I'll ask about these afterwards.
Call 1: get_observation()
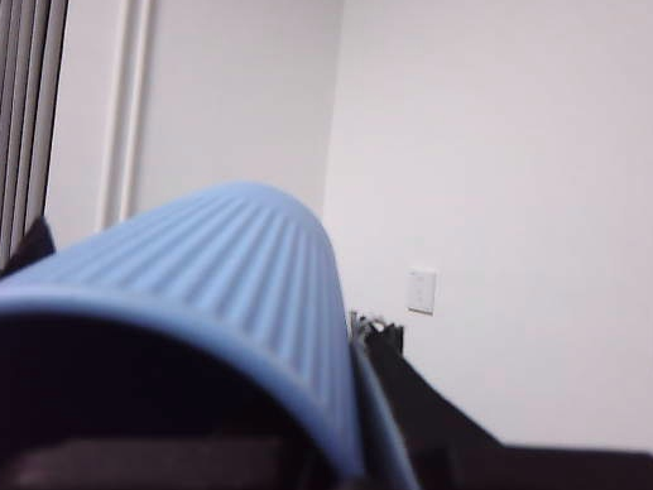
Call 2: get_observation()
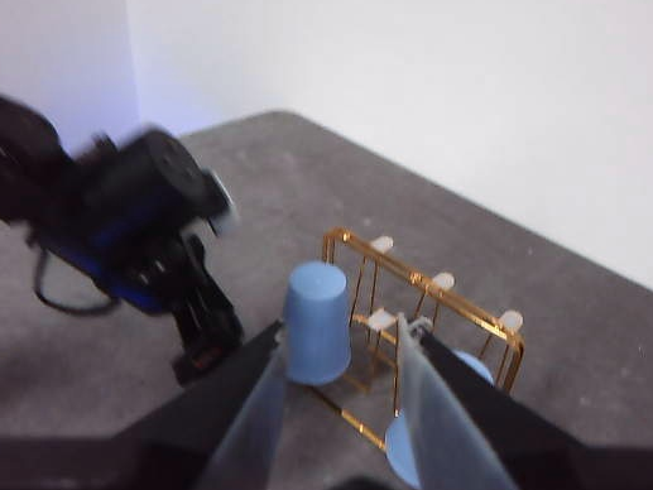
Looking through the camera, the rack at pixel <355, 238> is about 58.1 centimetres away.
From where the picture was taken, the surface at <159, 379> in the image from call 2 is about 62.6 centimetres away.
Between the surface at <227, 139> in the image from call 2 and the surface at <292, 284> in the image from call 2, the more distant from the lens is the surface at <227, 139> in the image from call 2.
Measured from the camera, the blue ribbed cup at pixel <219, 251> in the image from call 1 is 10.1 centimetres away.
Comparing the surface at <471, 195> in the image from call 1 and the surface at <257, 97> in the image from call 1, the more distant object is the surface at <257, 97> in the image from call 1.
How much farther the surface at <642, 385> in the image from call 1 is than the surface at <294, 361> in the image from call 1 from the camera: 71.3 centimetres.
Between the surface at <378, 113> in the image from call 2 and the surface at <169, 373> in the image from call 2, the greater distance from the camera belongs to the surface at <378, 113> in the image from call 2.
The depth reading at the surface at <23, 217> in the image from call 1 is 132.6 centimetres.
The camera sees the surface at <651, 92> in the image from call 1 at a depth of 81.0 centimetres.
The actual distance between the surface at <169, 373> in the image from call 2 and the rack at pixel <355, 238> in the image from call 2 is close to 25.3 centimetres.
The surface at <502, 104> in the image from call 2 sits 86.0 centimetres from the camera.
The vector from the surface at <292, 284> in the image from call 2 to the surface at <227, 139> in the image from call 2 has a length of 59.0 centimetres.
